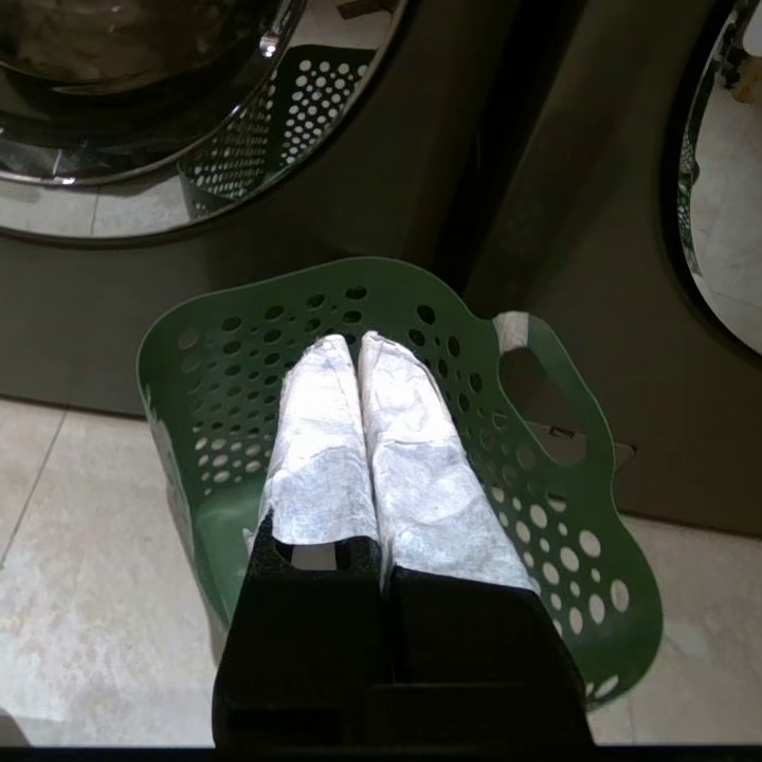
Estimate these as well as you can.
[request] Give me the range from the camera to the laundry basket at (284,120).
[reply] About 486 mm.
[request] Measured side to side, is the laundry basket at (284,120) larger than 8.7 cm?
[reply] Nope.
